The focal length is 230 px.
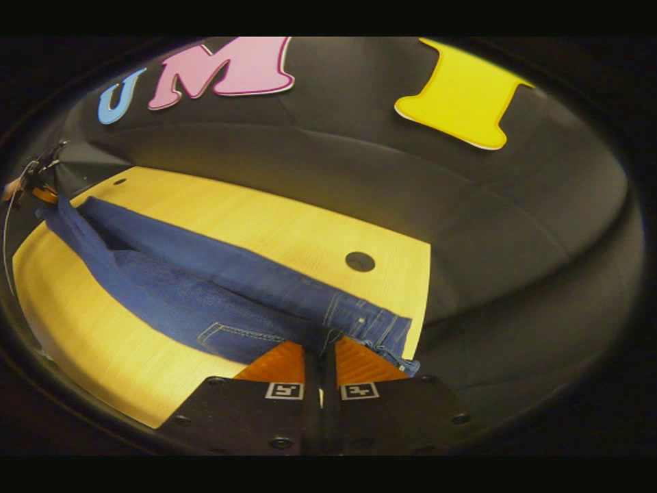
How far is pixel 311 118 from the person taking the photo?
0.941 ft

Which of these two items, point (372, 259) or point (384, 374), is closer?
point (384, 374)

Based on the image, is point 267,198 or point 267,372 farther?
point 267,198

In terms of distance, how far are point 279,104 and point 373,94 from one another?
5.80 inches

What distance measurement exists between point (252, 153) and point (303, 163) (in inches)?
4.43

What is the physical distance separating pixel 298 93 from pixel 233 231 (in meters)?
0.31

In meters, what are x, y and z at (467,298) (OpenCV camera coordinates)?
(0.350, 0.143, 0.456)

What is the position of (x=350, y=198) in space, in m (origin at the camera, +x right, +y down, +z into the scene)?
(0.044, -0.109, 0.425)

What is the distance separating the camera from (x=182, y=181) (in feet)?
1.61

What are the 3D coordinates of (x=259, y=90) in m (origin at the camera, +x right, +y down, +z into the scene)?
(-0.104, -0.280, 0.245)

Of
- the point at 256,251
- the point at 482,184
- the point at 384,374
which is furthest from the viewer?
the point at 256,251

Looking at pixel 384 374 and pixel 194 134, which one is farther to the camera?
pixel 194 134

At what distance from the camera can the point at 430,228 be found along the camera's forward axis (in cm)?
40.9

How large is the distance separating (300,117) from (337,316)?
0.34 meters

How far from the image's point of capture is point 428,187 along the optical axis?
0.33 meters

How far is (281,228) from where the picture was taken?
0.43 meters

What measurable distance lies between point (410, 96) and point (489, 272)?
417 mm

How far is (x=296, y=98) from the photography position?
257mm

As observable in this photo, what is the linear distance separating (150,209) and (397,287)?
593 millimetres

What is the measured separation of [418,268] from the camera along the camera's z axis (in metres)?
0.41

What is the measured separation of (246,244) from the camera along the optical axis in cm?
38.6

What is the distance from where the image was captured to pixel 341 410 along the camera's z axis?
0.06 m

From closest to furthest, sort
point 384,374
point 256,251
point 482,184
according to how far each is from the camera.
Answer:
point 384,374 → point 482,184 → point 256,251
